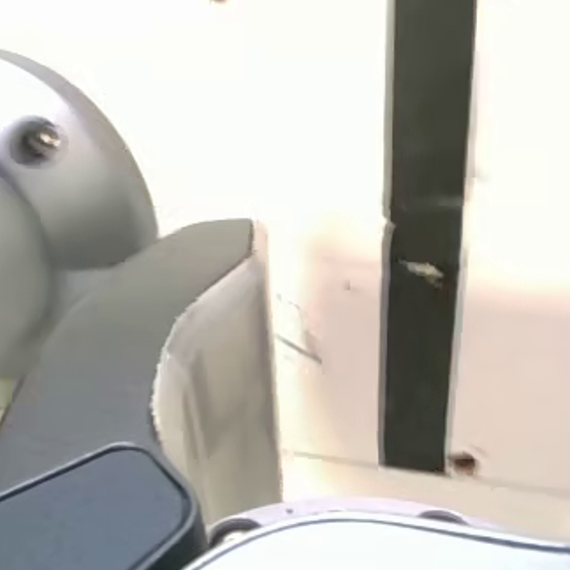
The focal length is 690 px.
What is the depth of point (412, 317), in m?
0.19
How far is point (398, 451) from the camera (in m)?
0.21
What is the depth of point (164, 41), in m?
0.17
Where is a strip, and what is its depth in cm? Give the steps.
Position in the image: (426, 185)
Opposite edges: (386, 196), (463, 200)
Size in the image = sqrt((463 - 386)**2 + (200 - 196)**2) = 77 px
Actual size ~ 1.9 cm
Depth = focal length * actual size / size in the image = 690 * 1.9 / 77 = 17.0 cm
